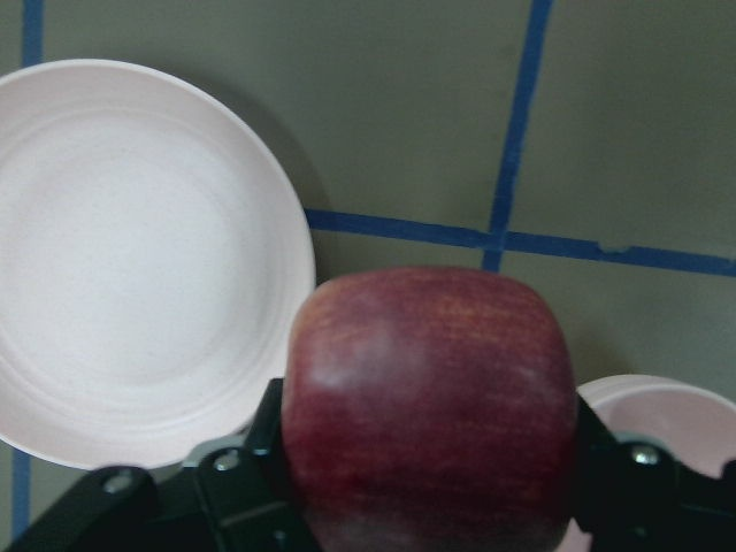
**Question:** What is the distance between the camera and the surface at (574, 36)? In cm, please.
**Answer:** ~26.7 centimetres

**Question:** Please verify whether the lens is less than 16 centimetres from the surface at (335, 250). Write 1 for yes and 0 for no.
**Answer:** 0

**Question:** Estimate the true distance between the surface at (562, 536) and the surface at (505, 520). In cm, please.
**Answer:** ~1.9 centimetres

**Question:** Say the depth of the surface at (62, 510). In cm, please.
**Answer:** ~9.3 centimetres

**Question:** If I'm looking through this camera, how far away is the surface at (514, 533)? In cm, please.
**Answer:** ~12.2 centimetres

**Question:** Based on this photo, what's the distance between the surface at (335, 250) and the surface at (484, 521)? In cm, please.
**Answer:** ~18.3 centimetres

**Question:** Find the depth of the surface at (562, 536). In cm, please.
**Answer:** ~13.0 centimetres

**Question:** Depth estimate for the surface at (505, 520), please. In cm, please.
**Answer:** ~12.1 centimetres

